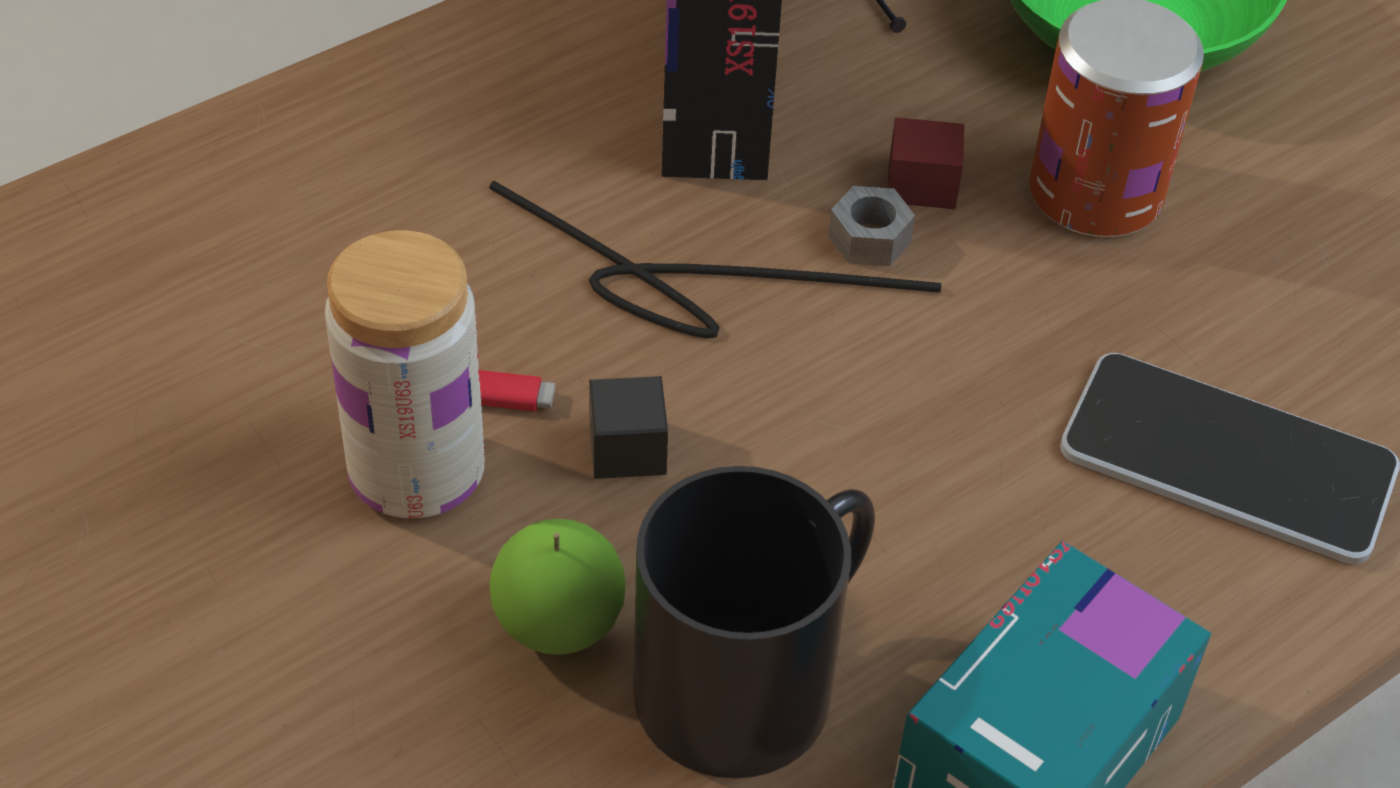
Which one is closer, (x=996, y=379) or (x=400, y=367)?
(x=400, y=367)

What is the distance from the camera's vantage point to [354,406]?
3.160 feet

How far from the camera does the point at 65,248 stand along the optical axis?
112.8 cm

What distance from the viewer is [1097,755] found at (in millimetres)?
868

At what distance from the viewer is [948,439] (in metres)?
1.064

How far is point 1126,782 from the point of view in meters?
0.933

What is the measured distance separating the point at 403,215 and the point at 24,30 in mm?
1183

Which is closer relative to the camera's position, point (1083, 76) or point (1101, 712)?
point (1101, 712)

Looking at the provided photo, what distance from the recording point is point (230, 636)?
0.974m

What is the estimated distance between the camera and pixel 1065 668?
0.895 m

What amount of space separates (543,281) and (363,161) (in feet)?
0.443

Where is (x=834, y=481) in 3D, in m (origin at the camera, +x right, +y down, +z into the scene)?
(0.065, 0.043, 1.044)

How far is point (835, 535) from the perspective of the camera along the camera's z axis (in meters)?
0.897

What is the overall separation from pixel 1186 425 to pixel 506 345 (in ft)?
1.126

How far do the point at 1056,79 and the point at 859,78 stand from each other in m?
0.159

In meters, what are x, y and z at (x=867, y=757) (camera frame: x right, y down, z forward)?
(0.074, 0.160, 0.944)

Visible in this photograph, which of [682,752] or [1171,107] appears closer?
[682,752]

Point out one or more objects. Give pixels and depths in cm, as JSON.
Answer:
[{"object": "mug", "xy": [742, 582], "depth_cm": 97.0}]
